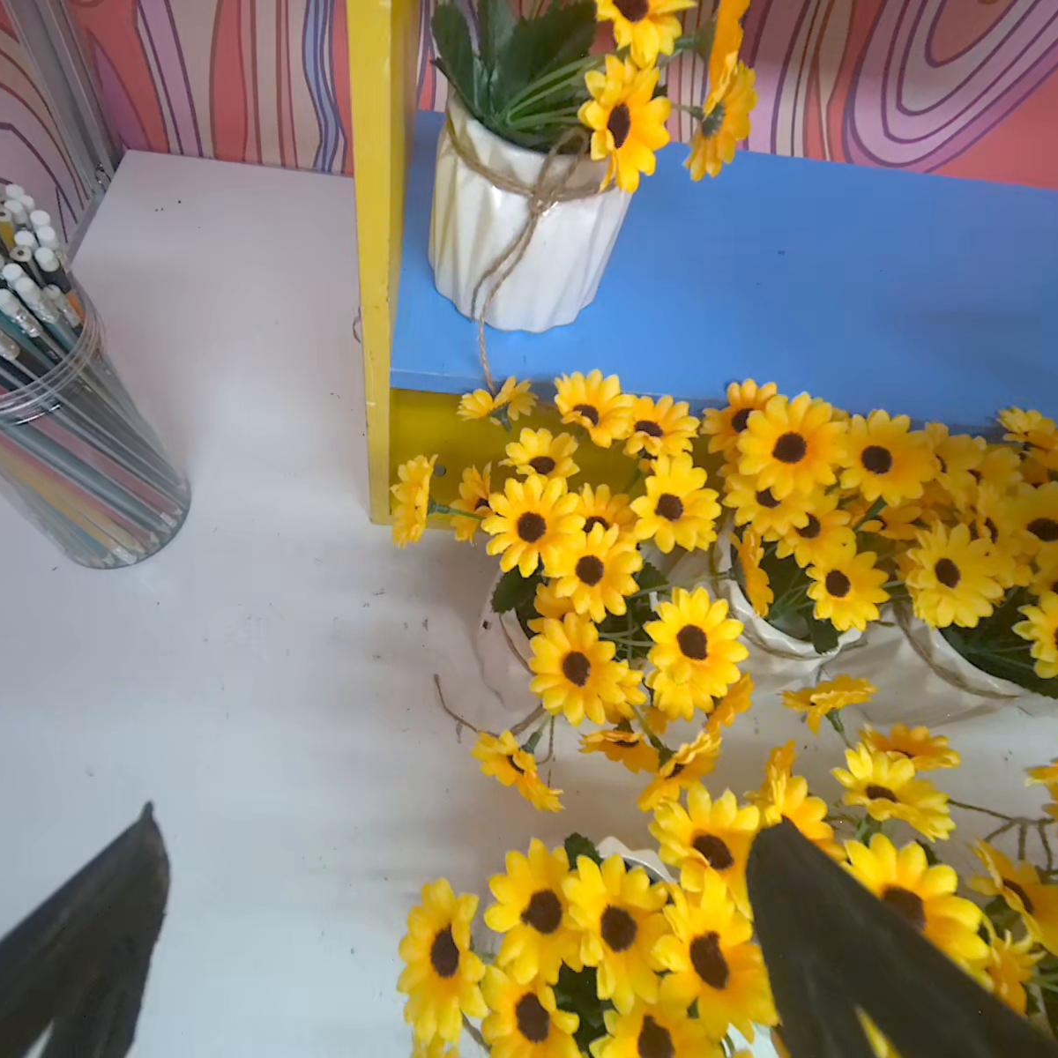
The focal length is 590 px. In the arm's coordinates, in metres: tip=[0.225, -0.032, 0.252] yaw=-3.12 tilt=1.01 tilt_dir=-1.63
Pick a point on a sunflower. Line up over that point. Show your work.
Sunflower: pixel (441, 964)
Spot straight below the gripper: (394, 885)
Offset right in the image ≈ 0.011 m
Offset up in the image ≈ -0.022 m
Image right, in the arm's axes = (cos(yaw), sin(yaw)) = (cos(-3.12), sin(-3.12)) = (-1.000, -0.022)
Image up, in the arm's axes = (-sin(yaw), cos(yaw)) = (0.022, -1.000)
Move = offset right × image right + offset up × image up = 0.011 × (-1.000, -0.022) + (-0.022) × (0.022, -1.000) = (-0.011, 0.022) m
New position = tip + move = (0.225, -0.032) + (-0.011, 0.022) = (0.214, -0.010) m
Distance to move = √((-0.011)² + 0.022²) = 0.025 m
Already lined up (within 0.02 m)? 0.025 ≥ 0.02, so no
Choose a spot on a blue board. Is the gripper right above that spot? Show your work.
Blue board: pixel (940, 299)
Spot straight below the gripper: (394, 885)
Offset right in the image ≈ 0.286 m
Offset up in the image ≈ 0.261 m
Image right, in the arm's axes = (cos(yaw), sin(yaw)) = (cos(-3.12), sin(-3.12)) = (-1.000, -0.022)
Image up, in the arm's axes = (-sin(yaw), cos(yaw)) = (0.022, -1.000)
Move = offset right × image right + offset up × image up = 0.286 × (-1.000, -0.022) + 0.261 × (0.022, -1.000) = (-0.280, -0.267) m
New position = tip + move = (0.225, -0.032) + (-0.280, -0.267) = (-0.055, -0.299) m
Distance to move = √((-0.280)² + (-0.267)²) = 0.387 m
Lined up (within 0.02 m)? 0.387 ≥ 0.02, so no
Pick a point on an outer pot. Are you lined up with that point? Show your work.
Outer pot: pixel (540, 299)
Spot straight below the gripper: (394, 885)
Offset right in the image ≈ 0.052 m
Offset up in the image ≈ 0.216 m
Image right, in the arm's axes = (cos(yaw), sin(yaw)) = (cos(-3.12), sin(-3.12)) = (-1.000, -0.022)
Image up, in the arm's axes = (-sin(yaw), cos(yaw)) = (0.022, -1.000)
Move = offset right × image right + offset up × image up = 0.052 × (-1.000, -0.022) + 0.216 × (0.022, -1.000) = (-0.047, -0.217) m
New position = tip + move = (0.225, -0.032) + (-0.047, -0.217) = (0.178, -0.249) m
Distance to move = √((-0.047)² + (-0.217)²) = 0.222 m
Lined up (within 0.02 m)? 0.222 ≥ 0.02, so no
